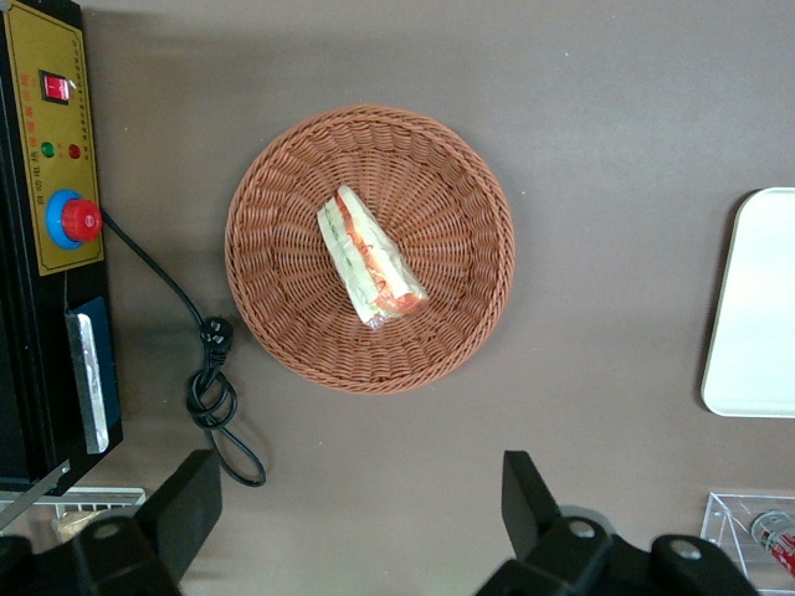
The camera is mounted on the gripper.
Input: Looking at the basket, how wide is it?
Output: About 292 mm.
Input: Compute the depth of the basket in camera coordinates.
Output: Close to 530 mm.
